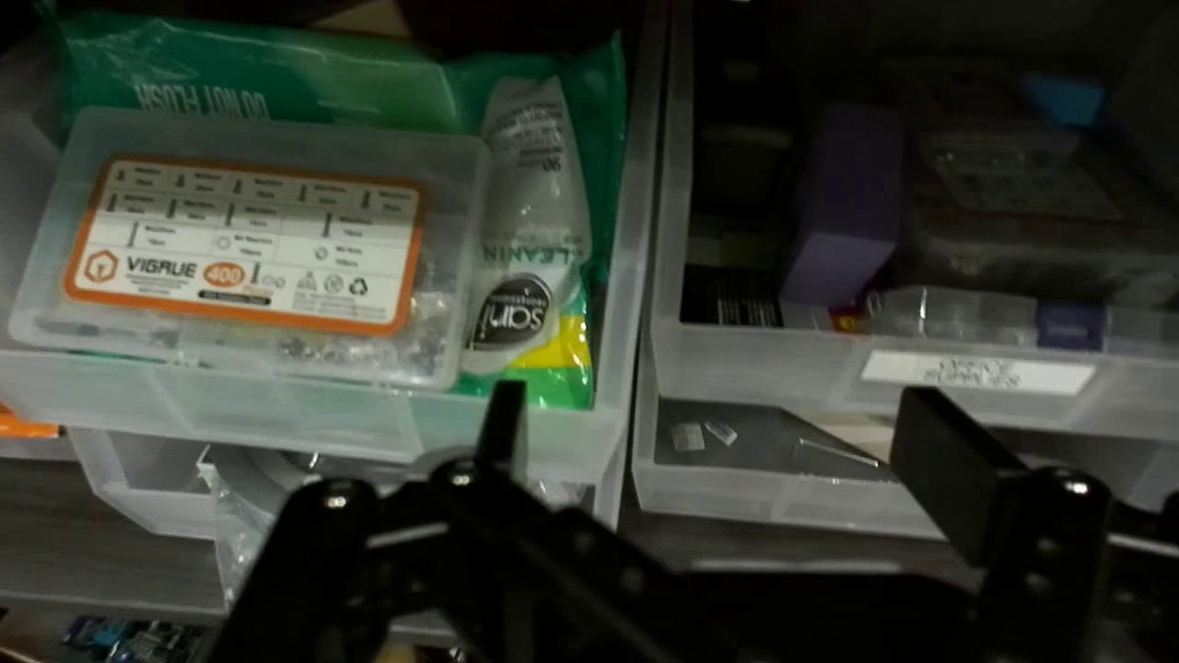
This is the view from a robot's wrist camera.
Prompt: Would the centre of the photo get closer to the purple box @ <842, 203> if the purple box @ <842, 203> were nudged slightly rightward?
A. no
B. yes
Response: A

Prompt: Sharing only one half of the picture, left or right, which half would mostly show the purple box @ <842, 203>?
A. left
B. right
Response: B

